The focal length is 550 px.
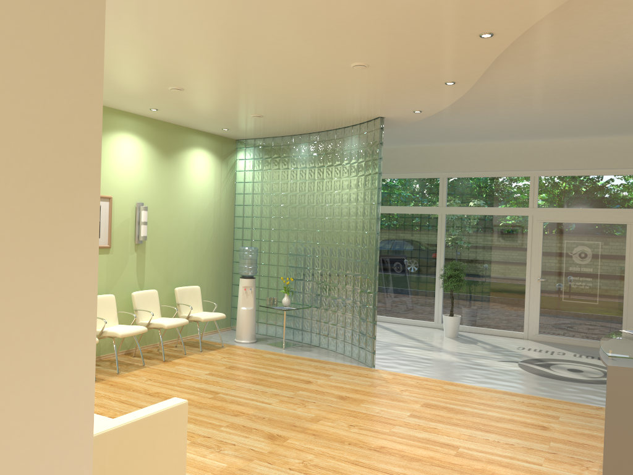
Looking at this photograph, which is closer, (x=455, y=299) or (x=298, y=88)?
(x=298, y=88)

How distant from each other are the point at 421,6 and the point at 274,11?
1.02 metres

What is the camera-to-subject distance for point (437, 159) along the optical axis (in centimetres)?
1046

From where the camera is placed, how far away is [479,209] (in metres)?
10.2

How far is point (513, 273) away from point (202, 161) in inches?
229

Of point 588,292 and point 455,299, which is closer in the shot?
point 588,292

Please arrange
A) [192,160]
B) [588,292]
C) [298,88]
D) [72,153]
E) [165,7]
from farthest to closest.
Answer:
[588,292], [192,160], [298,88], [165,7], [72,153]

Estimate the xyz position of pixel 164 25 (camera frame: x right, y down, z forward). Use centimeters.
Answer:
(-116, -162, 420)

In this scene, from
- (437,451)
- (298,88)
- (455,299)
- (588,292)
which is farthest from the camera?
(455,299)

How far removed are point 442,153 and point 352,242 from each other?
140 inches

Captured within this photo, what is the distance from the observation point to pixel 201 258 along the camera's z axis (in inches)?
353

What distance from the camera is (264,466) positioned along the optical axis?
4.21 m

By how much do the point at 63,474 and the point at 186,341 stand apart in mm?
6520

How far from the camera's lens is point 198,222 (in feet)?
29.1

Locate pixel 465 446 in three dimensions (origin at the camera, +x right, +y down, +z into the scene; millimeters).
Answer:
(1285, 1808, 4736)

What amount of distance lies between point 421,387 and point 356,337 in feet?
4.84

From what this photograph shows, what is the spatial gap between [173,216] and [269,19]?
16.1 ft

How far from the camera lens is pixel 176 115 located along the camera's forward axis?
7651mm

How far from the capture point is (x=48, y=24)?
205 cm

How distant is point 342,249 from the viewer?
319 inches

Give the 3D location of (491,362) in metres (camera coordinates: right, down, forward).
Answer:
(2.52, 1.80, 7.88)

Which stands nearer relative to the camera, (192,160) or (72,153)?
(72,153)

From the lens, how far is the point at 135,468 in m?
3.06
